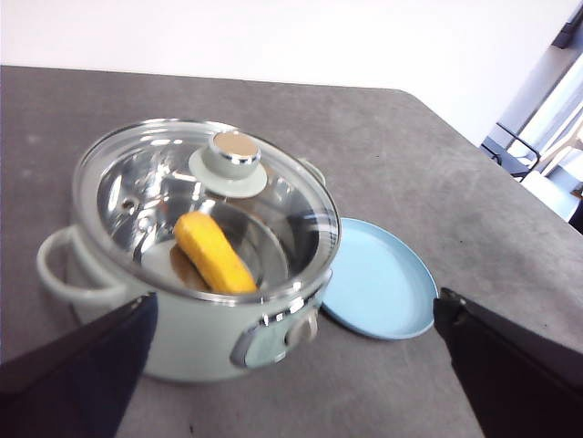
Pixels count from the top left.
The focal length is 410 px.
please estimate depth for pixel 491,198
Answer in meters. Around 0.871 m.
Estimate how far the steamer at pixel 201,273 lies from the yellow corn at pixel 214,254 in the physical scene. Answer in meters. About 0.025 m apart.
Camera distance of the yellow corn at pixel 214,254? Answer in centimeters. Roughly 39.6 cm.
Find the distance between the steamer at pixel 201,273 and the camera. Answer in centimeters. Looks like 40.3 cm.
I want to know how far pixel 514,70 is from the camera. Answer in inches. Roughly 57.7 in from the viewpoint.
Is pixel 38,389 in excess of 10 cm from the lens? no
